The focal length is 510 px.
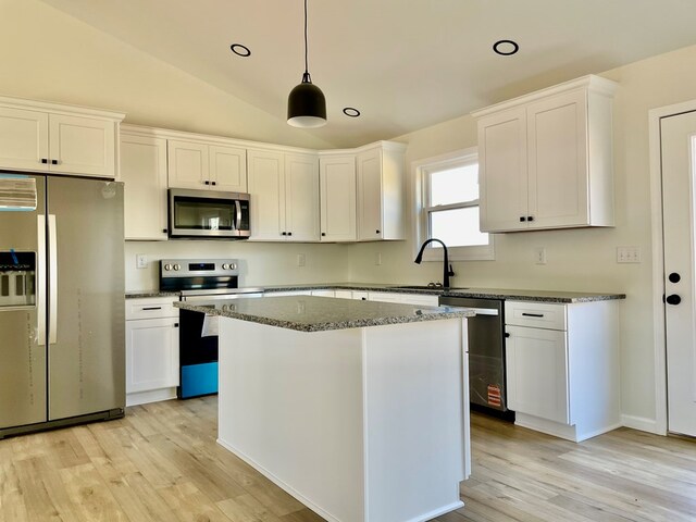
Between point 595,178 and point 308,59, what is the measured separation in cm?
220

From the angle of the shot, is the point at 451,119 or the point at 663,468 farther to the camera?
the point at 451,119

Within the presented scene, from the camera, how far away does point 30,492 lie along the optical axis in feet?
7.89

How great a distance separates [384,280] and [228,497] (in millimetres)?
3087

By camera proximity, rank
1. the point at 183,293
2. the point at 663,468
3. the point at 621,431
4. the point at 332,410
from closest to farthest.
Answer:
the point at 332,410
the point at 663,468
the point at 621,431
the point at 183,293

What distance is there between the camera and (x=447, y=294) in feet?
11.8

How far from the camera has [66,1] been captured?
3.86 m

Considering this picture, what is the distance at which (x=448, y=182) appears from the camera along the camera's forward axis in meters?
4.50

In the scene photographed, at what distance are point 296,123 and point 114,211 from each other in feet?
5.96

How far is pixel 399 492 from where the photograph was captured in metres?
2.01

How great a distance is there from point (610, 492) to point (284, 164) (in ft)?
12.1

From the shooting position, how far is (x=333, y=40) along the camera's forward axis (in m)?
3.56

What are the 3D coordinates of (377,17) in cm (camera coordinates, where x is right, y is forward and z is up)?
(19, 322, 153)

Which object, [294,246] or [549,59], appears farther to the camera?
[294,246]

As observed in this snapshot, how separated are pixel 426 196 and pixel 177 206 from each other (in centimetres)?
219

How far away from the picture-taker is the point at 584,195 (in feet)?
10.1

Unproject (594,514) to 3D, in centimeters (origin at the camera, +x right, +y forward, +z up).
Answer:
(100, 208, -104)

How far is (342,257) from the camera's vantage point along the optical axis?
5.58 metres

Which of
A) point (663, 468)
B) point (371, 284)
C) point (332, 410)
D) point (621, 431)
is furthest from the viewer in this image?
point (371, 284)

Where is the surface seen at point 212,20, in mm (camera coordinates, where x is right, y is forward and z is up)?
(-966, 3637, 1718)

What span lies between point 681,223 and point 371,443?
2279 millimetres

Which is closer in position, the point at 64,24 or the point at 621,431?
the point at 621,431

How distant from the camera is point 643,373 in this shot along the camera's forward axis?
313 cm
